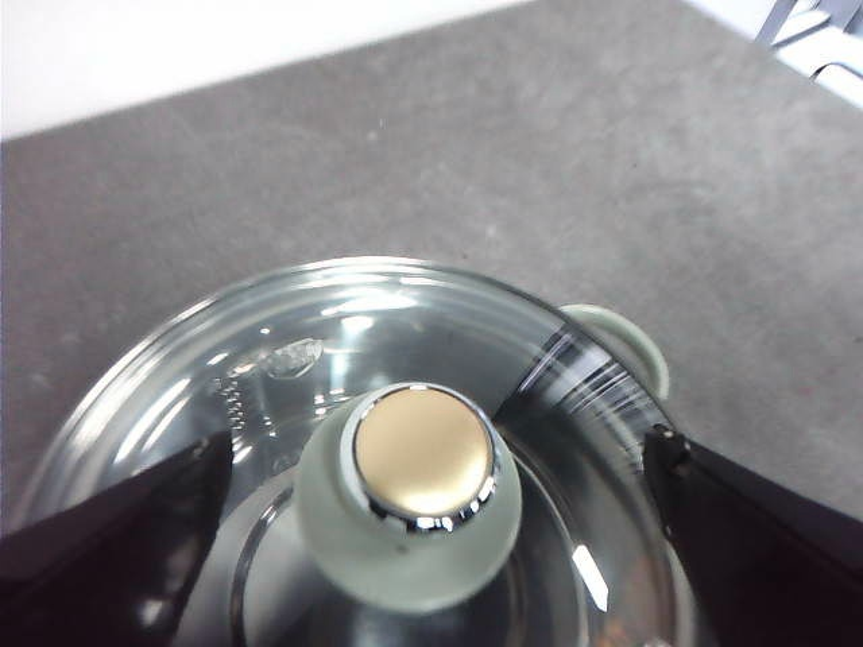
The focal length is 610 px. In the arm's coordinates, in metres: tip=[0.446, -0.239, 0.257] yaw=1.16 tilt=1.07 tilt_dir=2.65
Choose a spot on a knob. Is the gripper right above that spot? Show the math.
Knob: at (411, 504)
Where the gripper would land: (417, 537)
Error right in the picture: about -0.002 m
Error up in the picture: about 0.008 m
Picture right, in the arm's axes = (cos(yaw), sin(yaw)) = (cos(1.16), sin(1.16)) = (0.399, 0.917)
Picture up, in the arm's axes = (-sin(yaw), cos(yaw)) = (-0.917, 0.399)
Move = error right * picture right + error up * picture up = -0.002 * (0.399, 0.917) + 0.008 * (-0.917, 0.399) = (-0.008, 0.001) m
New position = tip + move = (0.446, -0.239) + (-0.008, 0.001) = (0.438, -0.238) m
Distance to move = sqrt((-0.008)^2 + 0.001^2) = 0.008 m
Lined up (within 0.02 m)? 0.008 < 0.02, so yes
